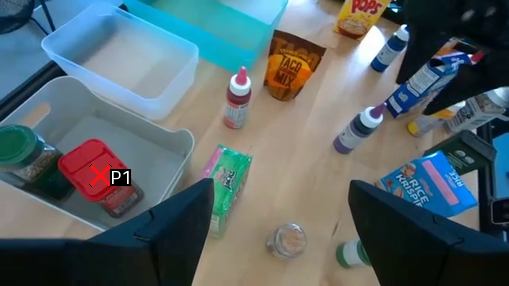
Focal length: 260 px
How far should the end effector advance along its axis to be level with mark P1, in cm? About 14.3 cm
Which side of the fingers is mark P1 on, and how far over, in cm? 17.4 cm left
